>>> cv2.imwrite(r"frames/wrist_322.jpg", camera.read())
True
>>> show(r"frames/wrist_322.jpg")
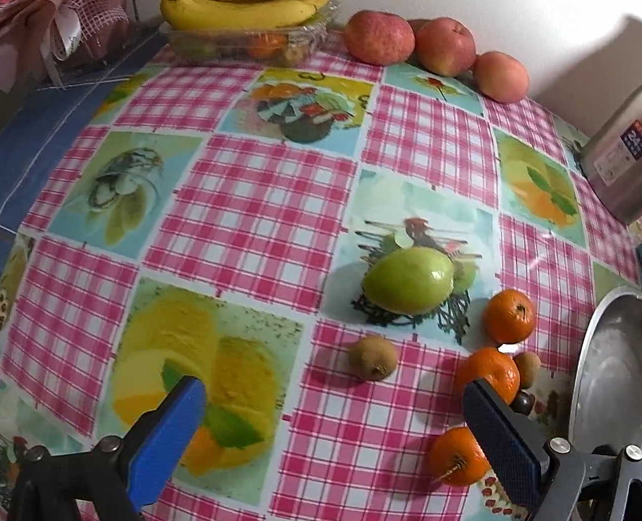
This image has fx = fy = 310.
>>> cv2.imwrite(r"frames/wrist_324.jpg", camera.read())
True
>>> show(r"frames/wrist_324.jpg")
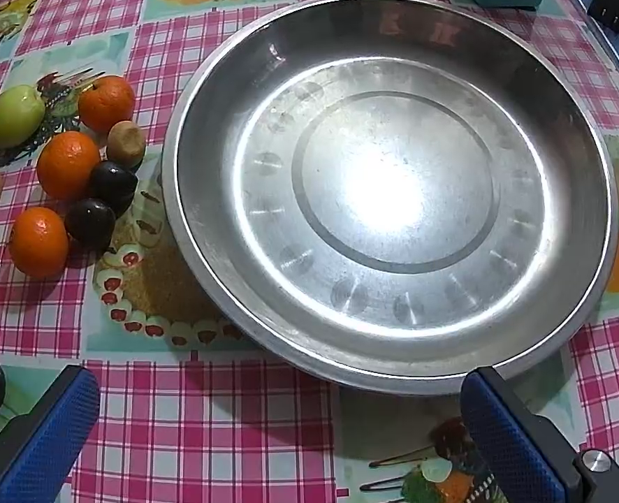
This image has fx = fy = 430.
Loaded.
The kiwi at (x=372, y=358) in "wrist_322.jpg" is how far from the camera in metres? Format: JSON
{"result_m": 0.153}
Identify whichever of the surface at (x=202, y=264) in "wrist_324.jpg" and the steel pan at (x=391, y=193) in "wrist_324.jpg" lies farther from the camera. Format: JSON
{"result": "steel pan at (x=391, y=193) in \"wrist_324.jpg\""}
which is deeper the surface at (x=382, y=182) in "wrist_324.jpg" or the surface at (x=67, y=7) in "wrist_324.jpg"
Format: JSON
{"result": "surface at (x=67, y=7) in \"wrist_324.jpg\""}
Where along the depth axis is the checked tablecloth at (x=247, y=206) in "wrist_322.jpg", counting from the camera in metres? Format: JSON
{"result_m": 0.210}
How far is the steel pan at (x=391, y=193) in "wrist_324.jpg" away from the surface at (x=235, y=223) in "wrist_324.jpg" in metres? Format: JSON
{"result_m": 0.082}
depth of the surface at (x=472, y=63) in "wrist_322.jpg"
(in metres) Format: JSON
{"result_m": 0.288}
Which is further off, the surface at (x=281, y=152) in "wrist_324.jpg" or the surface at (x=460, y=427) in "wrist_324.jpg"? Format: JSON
{"result": "surface at (x=281, y=152) in \"wrist_324.jpg\""}
